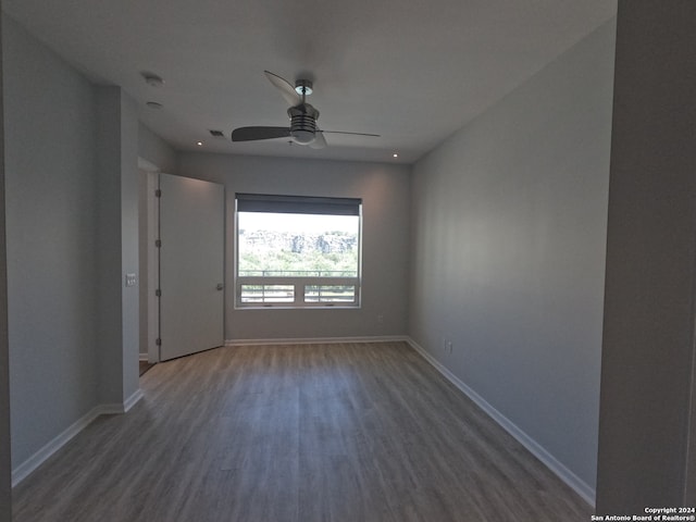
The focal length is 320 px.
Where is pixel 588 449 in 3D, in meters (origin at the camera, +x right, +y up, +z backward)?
(1.40, -1.10, -1.84)

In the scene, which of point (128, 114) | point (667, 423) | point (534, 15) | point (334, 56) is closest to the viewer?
point (667, 423)

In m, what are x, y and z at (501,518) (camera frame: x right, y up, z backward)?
(0.83, -1.38, -1.70)

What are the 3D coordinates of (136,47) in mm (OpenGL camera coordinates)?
(-1415, 1429, -2111)

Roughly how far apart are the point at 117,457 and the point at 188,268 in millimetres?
2377

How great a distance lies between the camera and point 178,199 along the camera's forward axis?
4.00 meters

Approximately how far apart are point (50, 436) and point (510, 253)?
3638 millimetres

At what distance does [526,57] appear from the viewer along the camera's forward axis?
212 cm

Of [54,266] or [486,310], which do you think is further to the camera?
[486,310]

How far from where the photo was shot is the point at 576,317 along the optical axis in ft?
6.39

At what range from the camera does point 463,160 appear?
10.9 ft

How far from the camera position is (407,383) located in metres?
3.42

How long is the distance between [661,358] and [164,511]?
226cm

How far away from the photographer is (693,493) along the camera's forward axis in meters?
0.53

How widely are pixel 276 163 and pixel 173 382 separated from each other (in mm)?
3094

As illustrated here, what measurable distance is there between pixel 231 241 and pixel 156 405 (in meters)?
2.32

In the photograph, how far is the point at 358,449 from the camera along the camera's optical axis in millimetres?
2262

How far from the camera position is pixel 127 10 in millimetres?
1780

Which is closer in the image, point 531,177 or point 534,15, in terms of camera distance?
point 534,15

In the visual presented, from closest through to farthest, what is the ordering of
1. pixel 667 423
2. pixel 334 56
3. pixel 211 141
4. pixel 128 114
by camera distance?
pixel 667 423, pixel 334 56, pixel 128 114, pixel 211 141

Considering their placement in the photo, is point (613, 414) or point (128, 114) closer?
point (613, 414)

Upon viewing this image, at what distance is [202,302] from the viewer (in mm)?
4250

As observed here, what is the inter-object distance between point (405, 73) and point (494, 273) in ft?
5.89
